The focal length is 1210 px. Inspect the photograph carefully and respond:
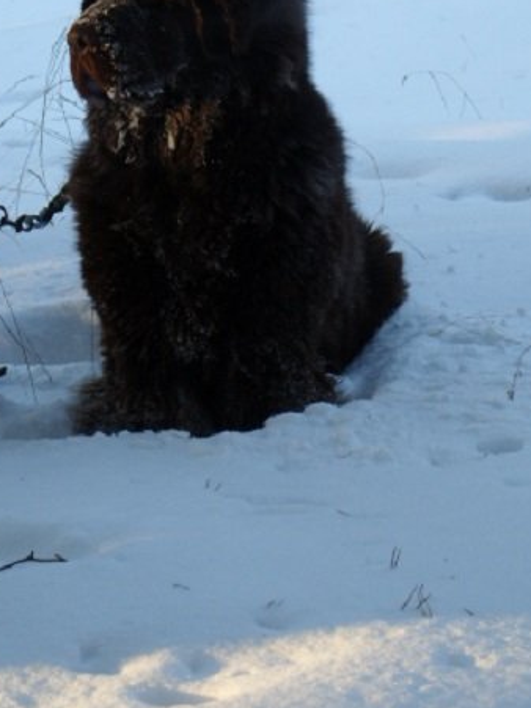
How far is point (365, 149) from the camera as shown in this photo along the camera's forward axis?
6.44 metres

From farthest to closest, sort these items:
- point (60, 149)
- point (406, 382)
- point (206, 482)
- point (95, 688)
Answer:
point (60, 149) → point (406, 382) → point (206, 482) → point (95, 688)

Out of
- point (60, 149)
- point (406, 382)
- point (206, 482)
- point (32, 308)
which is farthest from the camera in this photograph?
point (60, 149)

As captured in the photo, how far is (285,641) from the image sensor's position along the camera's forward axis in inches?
84.9

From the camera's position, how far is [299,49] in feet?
11.6

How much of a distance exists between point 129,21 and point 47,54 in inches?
237

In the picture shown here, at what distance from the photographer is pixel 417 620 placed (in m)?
2.20

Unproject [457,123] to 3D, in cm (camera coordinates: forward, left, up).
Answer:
(710, -114, 137)

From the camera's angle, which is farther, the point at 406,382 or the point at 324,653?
the point at 406,382

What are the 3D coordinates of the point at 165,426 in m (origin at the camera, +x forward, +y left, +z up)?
(3.79, 0.31, -0.22)

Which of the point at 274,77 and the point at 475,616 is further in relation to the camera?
the point at 274,77

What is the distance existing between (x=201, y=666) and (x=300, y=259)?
1.72 m

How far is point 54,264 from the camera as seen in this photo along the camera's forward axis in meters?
5.22

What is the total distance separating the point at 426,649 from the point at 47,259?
3.54 m

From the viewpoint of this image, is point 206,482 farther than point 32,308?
No

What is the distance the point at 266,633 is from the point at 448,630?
322mm

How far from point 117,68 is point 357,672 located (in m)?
1.88

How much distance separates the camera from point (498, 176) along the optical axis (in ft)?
19.4

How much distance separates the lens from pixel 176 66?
338cm

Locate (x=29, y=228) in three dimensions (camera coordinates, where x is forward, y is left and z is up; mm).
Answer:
(4496, 881, 468)

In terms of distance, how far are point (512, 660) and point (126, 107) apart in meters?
2.02

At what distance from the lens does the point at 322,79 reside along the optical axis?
8321mm

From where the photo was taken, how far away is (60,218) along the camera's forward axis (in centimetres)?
599
